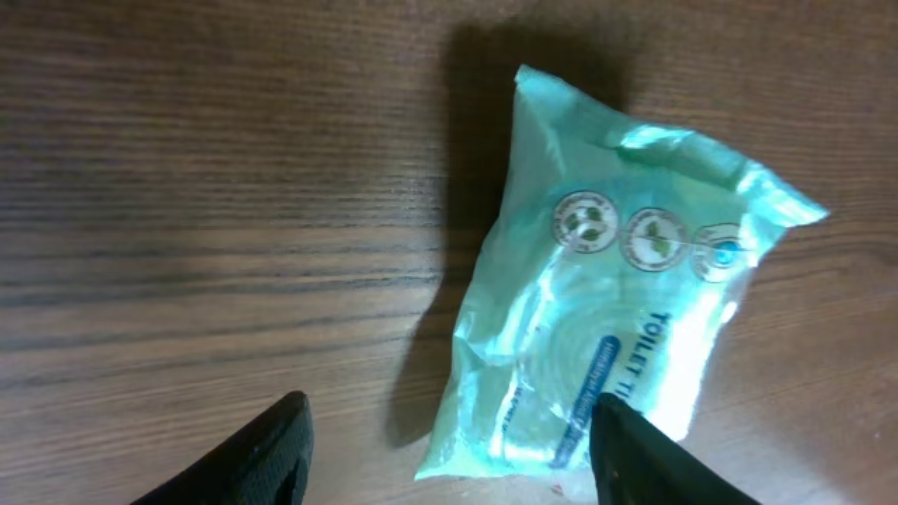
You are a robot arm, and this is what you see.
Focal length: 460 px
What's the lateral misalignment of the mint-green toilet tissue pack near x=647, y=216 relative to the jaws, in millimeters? 49 millimeters to the right
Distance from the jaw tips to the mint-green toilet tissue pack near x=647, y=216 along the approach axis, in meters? 0.032 meters
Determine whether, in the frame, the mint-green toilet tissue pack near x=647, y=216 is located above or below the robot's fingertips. above
